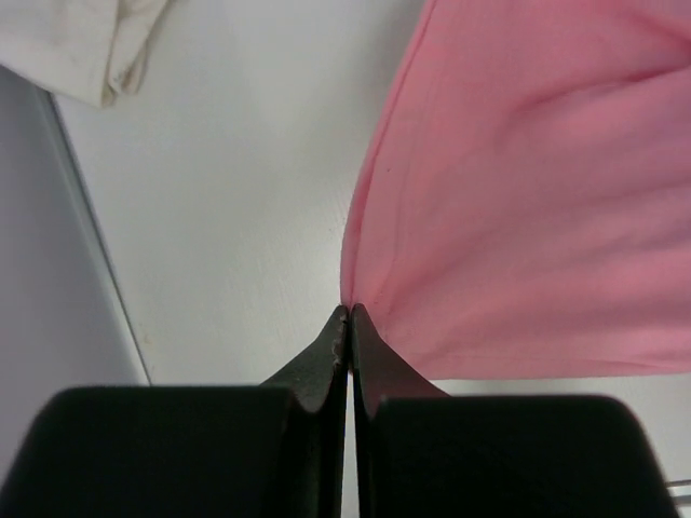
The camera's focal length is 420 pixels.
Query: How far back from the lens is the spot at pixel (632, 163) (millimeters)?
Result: 279
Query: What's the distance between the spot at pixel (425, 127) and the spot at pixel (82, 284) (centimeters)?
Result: 34.2
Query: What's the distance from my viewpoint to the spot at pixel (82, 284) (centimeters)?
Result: 39.5
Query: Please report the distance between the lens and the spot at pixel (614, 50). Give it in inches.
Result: 11.0
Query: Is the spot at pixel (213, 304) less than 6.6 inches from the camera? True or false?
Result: False
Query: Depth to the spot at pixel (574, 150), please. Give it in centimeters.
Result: 28.4
